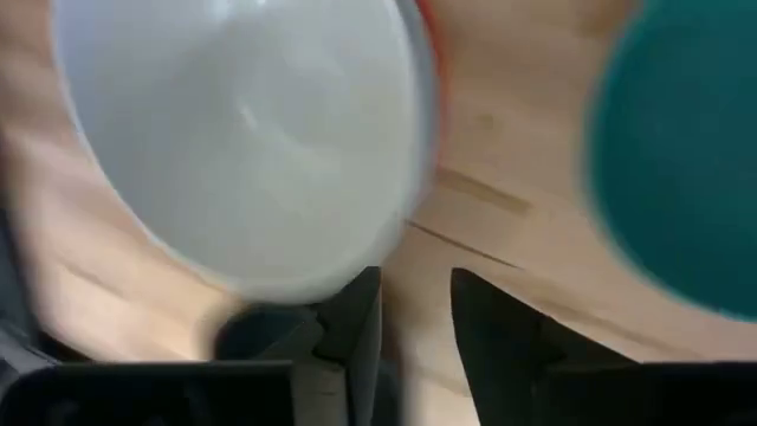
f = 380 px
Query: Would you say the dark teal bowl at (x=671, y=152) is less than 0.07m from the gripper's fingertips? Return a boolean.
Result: False
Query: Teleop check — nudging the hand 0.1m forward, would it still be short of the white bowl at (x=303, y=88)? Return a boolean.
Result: True
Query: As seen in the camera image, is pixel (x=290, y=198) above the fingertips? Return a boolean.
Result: True
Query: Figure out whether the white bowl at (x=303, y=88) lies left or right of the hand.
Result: Left
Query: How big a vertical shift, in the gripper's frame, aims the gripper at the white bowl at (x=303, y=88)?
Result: 0.050m up
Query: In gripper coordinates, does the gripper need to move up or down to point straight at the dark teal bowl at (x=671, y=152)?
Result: Up
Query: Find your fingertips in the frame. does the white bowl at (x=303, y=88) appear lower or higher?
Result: Higher
